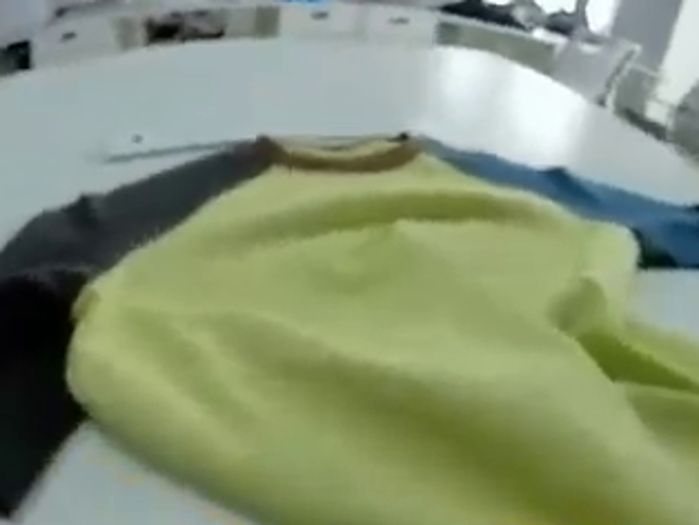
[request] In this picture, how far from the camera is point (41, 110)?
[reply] 47.7cm
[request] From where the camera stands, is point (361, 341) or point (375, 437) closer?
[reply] point (375, 437)
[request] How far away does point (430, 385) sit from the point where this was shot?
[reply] 14.6cm
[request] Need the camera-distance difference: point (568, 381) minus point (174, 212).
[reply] -12.3cm
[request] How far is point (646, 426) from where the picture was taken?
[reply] 15.8cm
